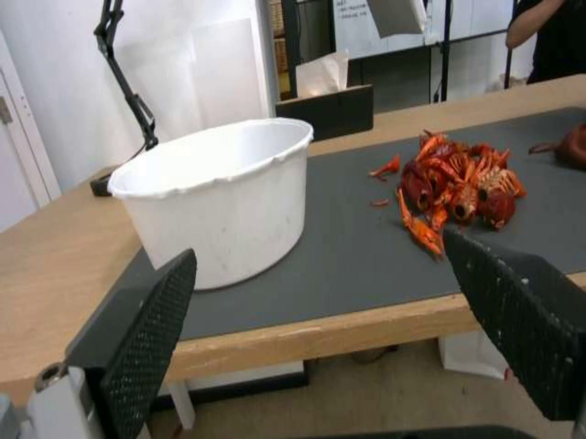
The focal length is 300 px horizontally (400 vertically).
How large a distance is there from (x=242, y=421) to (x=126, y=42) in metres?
0.97

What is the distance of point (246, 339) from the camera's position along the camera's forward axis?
0.28 meters

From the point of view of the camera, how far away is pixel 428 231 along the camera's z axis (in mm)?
326

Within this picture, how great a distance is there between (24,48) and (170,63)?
384mm

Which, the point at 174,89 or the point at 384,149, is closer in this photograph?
the point at 384,149

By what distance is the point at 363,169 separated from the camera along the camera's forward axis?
0.51 m

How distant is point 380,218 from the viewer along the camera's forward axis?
0.38 meters

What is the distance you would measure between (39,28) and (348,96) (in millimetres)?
835

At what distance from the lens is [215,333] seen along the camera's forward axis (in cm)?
28.3

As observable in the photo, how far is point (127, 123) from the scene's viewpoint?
90.1 centimetres

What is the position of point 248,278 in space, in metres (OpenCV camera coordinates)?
(-0.049, 0.050, 0.336)

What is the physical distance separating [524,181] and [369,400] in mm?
797

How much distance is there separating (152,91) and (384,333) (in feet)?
2.83

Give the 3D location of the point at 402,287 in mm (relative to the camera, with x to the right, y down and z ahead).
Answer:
(106, 49, 286)

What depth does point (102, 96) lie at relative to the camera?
87.1 centimetres

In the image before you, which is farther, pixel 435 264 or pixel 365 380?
pixel 365 380

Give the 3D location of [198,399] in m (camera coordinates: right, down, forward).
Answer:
(-0.351, 0.509, 1.117)

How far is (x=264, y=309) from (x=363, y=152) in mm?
353

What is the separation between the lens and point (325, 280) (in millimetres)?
316

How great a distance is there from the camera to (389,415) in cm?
97.4

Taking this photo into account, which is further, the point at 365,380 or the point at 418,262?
the point at 365,380

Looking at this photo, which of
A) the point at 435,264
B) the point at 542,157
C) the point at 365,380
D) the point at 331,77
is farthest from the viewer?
the point at 365,380

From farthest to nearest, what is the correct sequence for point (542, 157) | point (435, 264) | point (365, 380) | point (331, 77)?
point (365, 380), point (331, 77), point (542, 157), point (435, 264)
